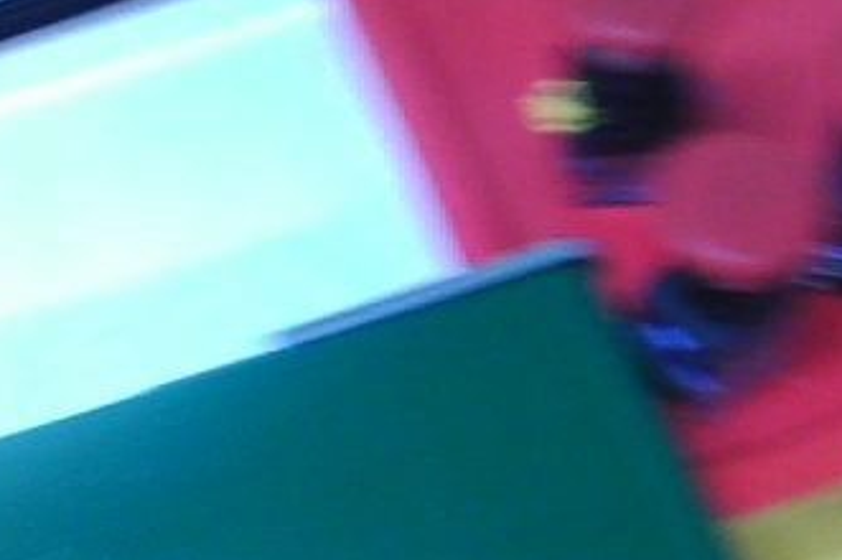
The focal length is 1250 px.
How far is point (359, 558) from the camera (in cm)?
26.7
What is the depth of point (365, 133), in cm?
39.5
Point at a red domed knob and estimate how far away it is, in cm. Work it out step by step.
Pixel: (741, 199)
Edge pixels: (660, 212), (817, 212)
Size in the image = 817 - 660 = 157 px
Physical size ≈ 3.4 cm
Distance from the camera = focal length * physical size / size in the image = 1250 * 3.4 / 157 = 27.1 cm
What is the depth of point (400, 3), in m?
0.409
